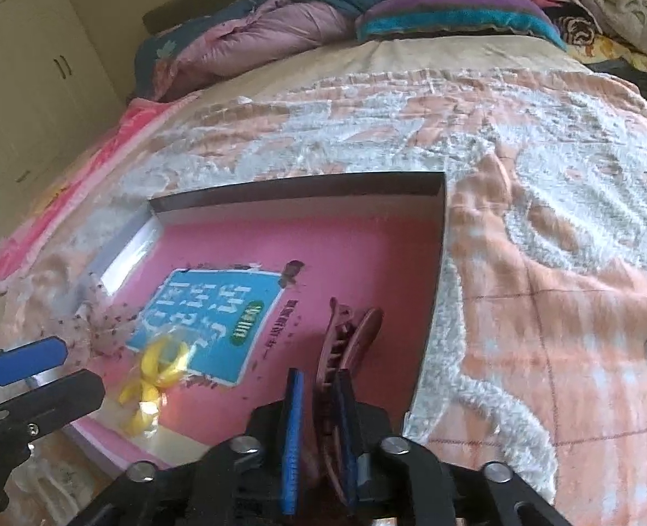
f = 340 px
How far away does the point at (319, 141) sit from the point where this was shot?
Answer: Approximately 375 millimetres
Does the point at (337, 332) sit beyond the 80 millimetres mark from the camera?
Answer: Yes
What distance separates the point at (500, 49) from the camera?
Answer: Approximately 567 millimetres
